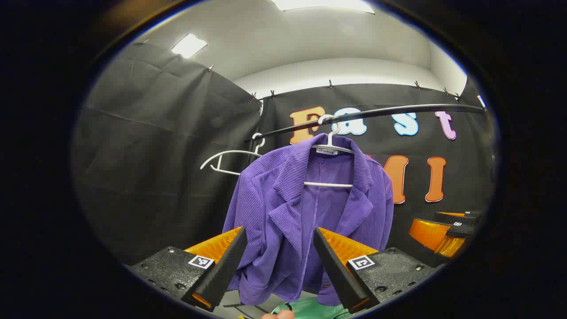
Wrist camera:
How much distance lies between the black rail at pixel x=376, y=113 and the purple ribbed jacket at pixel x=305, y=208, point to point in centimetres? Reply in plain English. The segment joining the black rail at pixel x=376, y=113 and the purple ribbed jacket at pixel x=305, y=208 has a length of 30.6 centimetres.
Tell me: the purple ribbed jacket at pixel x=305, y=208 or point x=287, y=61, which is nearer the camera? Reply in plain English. For the purple ribbed jacket at pixel x=305, y=208 versus point x=287, y=61, closer to the camera is the purple ribbed jacket at pixel x=305, y=208.
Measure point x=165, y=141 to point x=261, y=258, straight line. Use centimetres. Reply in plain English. Point x=261, y=258 lies at a distance from point x=165, y=141 of about 78.9 centimetres.
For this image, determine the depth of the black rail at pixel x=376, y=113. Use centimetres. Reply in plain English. The range from the camera to the black rail at pixel x=376, y=113 is 26.9 centimetres.
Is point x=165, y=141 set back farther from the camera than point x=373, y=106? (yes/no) No.
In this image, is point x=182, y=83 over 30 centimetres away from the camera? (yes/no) Yes.
